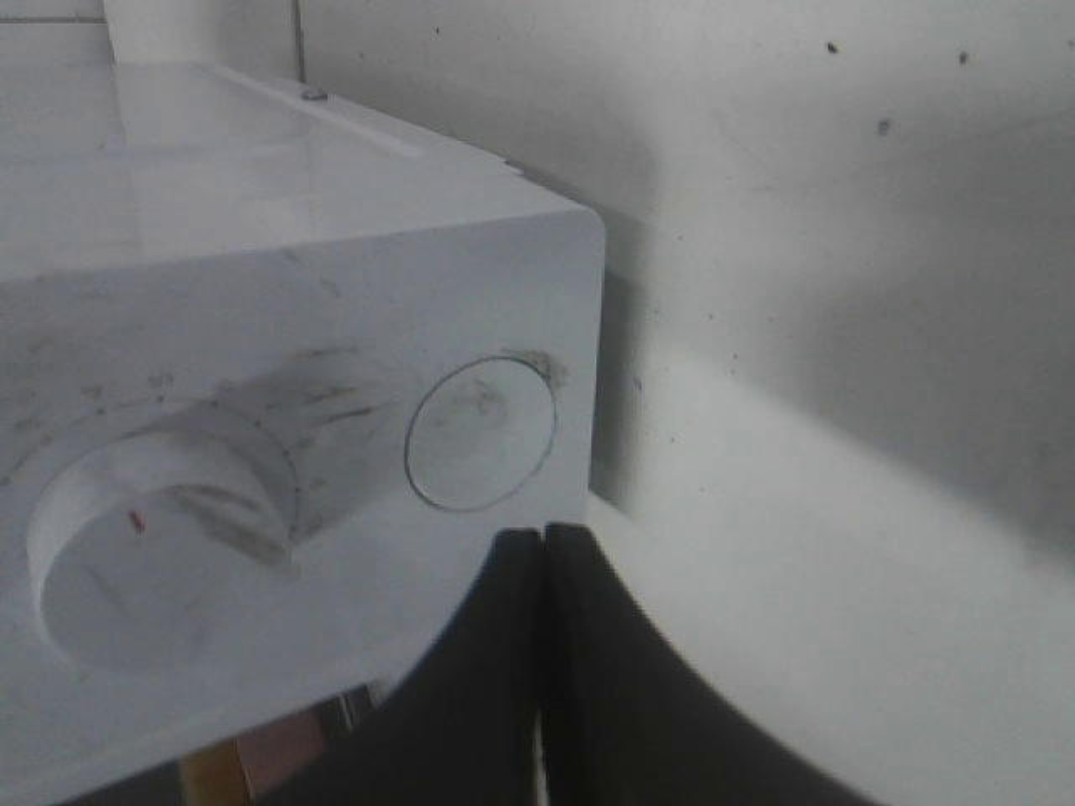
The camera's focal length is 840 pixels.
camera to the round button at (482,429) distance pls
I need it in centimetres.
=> 17.2 centimetres.
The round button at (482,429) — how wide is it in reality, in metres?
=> It measures about 0.035 metres.
